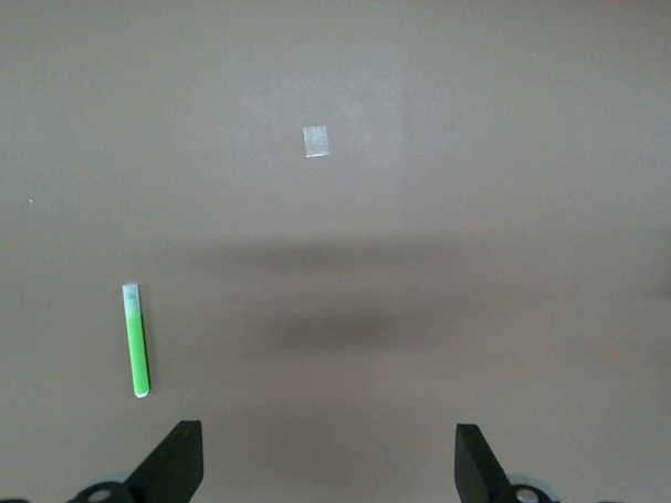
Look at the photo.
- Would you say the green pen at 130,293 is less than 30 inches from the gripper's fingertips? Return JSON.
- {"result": true}
